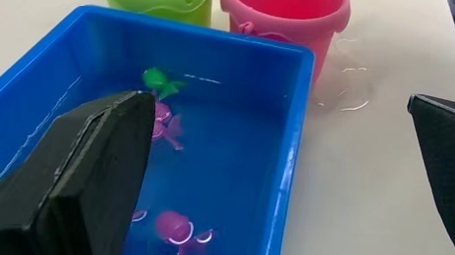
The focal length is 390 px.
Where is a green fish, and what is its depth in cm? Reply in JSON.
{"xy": [153, 78], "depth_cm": 32.9}
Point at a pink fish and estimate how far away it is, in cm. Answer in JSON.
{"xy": [173, 227], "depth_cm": 24.4}
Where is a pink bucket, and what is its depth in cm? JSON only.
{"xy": [283, 1], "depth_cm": 40.7}
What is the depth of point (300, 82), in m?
0.27
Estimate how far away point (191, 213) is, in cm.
25.3
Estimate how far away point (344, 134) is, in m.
0.35
